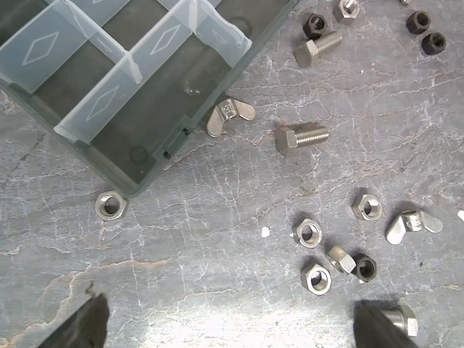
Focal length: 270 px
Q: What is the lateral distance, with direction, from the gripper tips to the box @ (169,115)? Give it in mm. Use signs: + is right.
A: -55
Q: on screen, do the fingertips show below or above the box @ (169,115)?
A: below
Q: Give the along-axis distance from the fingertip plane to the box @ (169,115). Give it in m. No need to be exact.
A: 0.19
